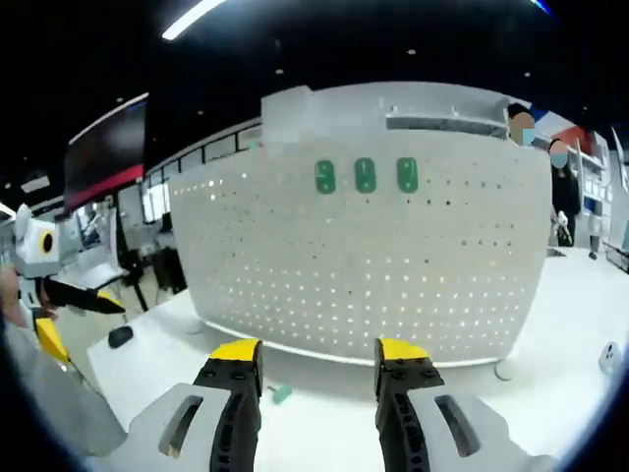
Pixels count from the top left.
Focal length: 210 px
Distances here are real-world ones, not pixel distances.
<question>How far from the spot at [488, 235] is the spot at [406, 202]?</question>
<answer>about 12.7 centimeters</answer>
<question>How far are the spot at [426, 127] and the spot at [425, 103] from each other?</question>
<answer>about 50.1 centimeters</answer>
<question>Distance from camera: which is greater, the spot at [406, 202] or the spot at [308, 102]?</question>
<answer>the spot at [308, 102]</answer>
<question>Answer this for the image: the spot at [426, 127] closer to the camera than the spot at [329, 260]?</question>
<answer>nope</answer>
<question>Please determine whether the spot at [249, 155] is closer to the camera than the spot at [425, 103].</question>
<answer>yep</answer>
<question>What's the depth of the spot at [488, 235] in this frame?</question>
<answer>about 20.7 centimeters</answer>
<question>need distance the spot at [329, 260] to the spot at [308, 102]</question>
<answer>about 292.3 centimeters</answer>
